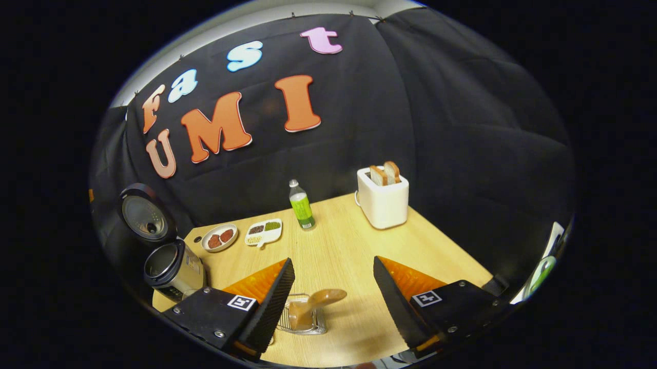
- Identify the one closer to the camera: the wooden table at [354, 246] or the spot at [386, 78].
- That would be the wooden table at [354, 246].
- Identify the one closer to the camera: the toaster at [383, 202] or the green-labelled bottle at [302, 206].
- That would be the toaster.
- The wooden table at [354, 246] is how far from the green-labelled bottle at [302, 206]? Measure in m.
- About 0.228 m, straight-line.
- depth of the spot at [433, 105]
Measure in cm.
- Estimated at 55.3 cm.
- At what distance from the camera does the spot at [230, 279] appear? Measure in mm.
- Depth: 367 mm.
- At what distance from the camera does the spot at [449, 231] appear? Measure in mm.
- Around 689 mm.
